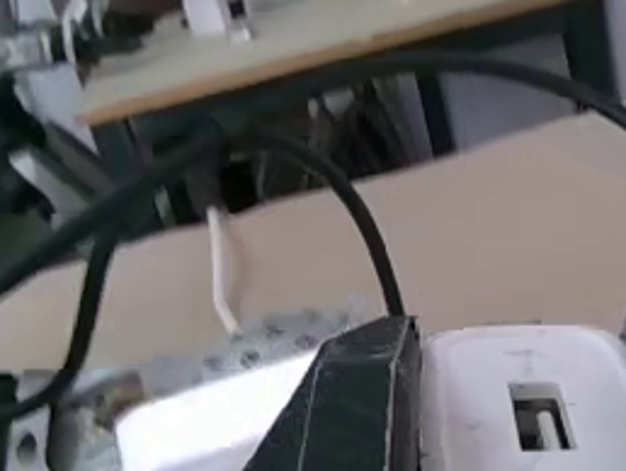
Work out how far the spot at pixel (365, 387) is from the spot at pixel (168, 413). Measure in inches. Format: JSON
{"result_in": 4.7}
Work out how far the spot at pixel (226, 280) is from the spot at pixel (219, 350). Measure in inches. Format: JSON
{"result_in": 12.9}
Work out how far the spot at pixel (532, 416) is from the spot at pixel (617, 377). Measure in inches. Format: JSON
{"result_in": 0.4}
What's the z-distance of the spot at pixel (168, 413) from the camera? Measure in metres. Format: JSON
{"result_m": 0.190}
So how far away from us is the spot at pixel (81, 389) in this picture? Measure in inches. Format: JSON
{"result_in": 11.1}
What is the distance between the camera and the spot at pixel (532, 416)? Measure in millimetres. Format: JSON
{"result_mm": 82}
